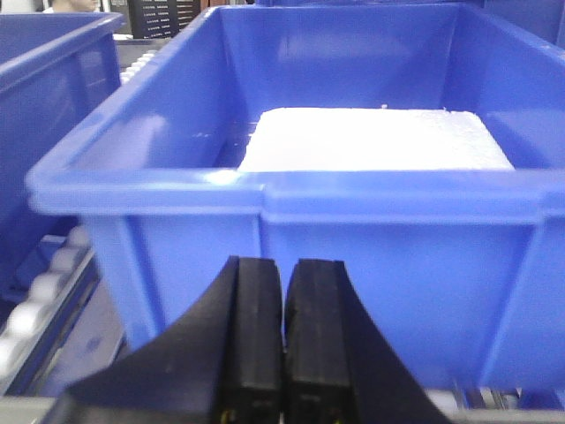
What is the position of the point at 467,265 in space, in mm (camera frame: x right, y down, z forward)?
(101, 38, 227)

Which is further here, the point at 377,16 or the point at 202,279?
the point at 377,16

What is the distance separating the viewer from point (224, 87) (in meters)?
0.610

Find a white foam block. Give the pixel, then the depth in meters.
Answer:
(375,141), 0.432 meters

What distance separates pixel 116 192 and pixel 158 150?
14.3cm

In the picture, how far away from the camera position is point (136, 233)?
226 mm

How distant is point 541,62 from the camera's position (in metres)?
0.375

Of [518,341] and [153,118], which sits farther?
[153,118]

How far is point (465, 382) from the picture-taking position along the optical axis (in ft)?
0.913

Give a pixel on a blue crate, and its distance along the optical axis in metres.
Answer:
(292, 221), 0.192 metres

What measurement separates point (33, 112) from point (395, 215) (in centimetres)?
36.8

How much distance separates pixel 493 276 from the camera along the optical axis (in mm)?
230

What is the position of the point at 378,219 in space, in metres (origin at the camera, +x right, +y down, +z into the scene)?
(0.046, 0.012, 0.191)

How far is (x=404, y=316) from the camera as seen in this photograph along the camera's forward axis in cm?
25.2

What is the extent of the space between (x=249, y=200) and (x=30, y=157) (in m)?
0.310

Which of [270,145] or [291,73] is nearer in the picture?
[270,145]

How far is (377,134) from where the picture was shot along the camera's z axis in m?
0.447

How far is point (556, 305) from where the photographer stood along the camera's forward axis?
0.795 feet

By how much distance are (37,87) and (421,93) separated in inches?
19.56
